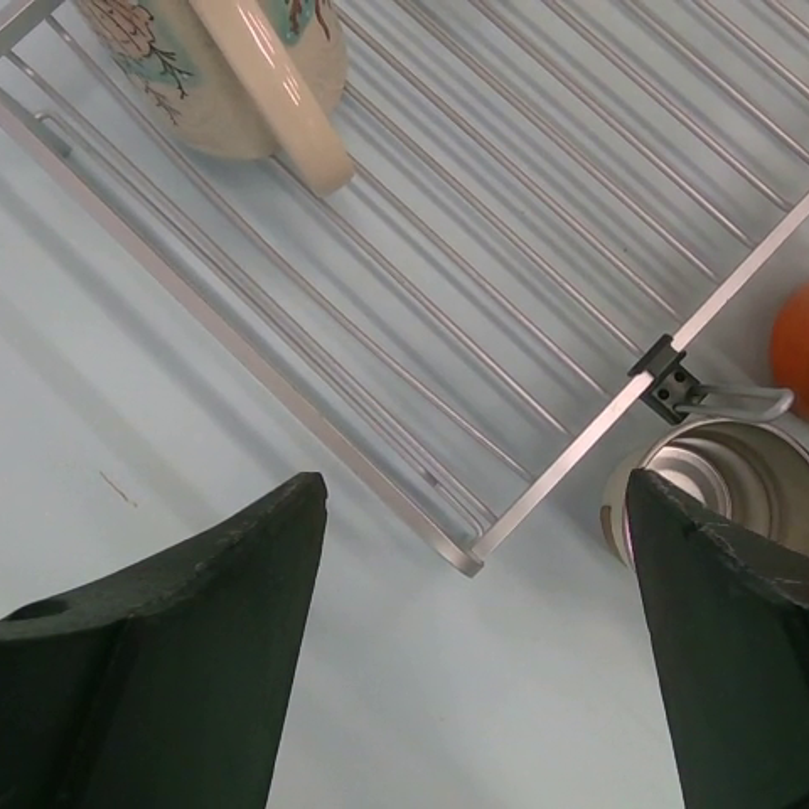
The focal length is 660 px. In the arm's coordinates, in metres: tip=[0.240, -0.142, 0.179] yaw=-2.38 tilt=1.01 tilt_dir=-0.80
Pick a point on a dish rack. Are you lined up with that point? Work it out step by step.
Dish rack: pixel (764, 253)
Where the gripper would land if lowered vertically: (484, 492)
Gap right in the picture ~ 0.113 m
Gap up in the picture ~ 0.094 m
Picture right, in the arm's axes = (cos(yaw), sin(yaw)) = (cos(-2.38), sin(-2.38)) = (-0.724, -0.690)
Picture up, in the arm's axes = (-sin(yaw), cos(yaw)) = (0.690, -0.724)
Move = gap right * picture right + gap up * picture up = 0.113 * (-0.724, -0.690) + 0.094 * (0.690, -0.724) = (-0.017, -0.146) m
New position = tip + move = (0.240, -0.142) + (-0.017, -0.146) = (0.223, -0.288) m
Length of the move = sqrt((-0.017)**2 + (-0.146)**2) = 0.147 m
Lined up (within 0.02 m)? 0.147 >= 0.02, so no
